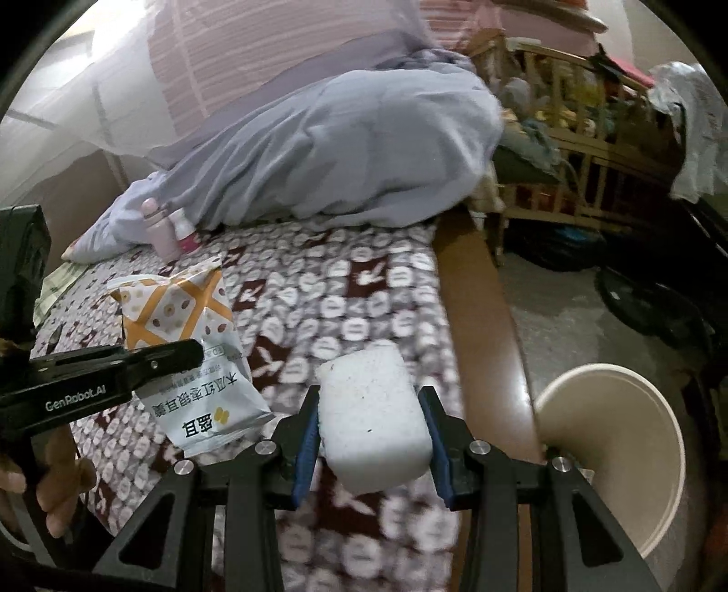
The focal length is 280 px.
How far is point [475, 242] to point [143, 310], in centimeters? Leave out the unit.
35.3
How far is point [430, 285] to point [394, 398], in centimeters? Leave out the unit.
19.7
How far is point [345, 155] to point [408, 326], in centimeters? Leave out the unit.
21.0
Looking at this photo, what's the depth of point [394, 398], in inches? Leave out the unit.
3.9
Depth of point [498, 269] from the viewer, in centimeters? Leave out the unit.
94.3
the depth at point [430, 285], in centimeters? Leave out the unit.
27.6
